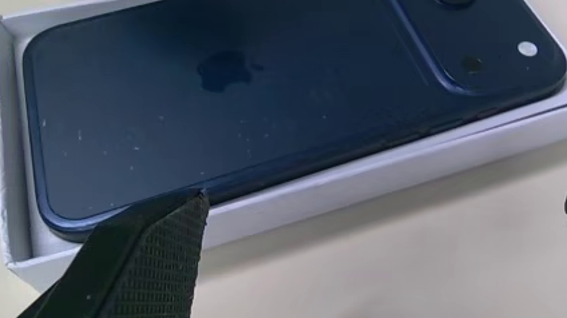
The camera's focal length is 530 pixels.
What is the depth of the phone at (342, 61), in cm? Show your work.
Actual size ≈ 16.3 cm
Opposite edges: (29, 143), (532, 13)
Size in the image = √((532 − 29)² + (143 − 13)²) = 520 px
Distance = focal length × actual size ÷ size in the image = 530 × 16.3 ÷ 520 = 16.6 cm
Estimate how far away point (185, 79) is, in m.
0.158
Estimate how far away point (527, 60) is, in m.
0.169
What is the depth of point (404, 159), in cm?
15.4
